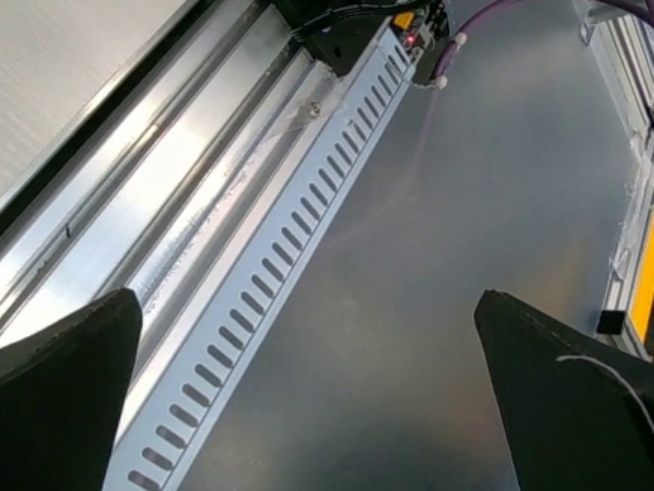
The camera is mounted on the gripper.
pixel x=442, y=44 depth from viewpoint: 0.440 metres
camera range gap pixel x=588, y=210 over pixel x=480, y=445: 0.162 metres
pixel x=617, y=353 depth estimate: 0.103 metres
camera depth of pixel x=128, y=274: 0.261 metres
